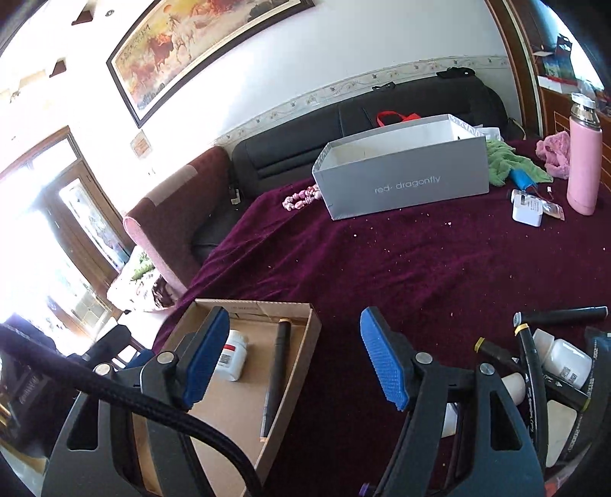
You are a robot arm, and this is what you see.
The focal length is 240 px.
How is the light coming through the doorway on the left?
It is very bright, and that side of the photo looks washed out.
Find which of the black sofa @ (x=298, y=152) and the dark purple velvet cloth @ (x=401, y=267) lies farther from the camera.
The black sofa
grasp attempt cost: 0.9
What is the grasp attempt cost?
0.9
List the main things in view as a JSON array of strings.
["grey box", "cardboard box", "white bottles", "pink bottle", "purple tablecloth", "black sofa", "framed picture", "green cloth", "pink cloth", "black gripper fingers with blue pads"]
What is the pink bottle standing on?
It is standing on the table covered with dark purple cloth.
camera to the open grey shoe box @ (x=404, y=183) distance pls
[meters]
0.31 meters
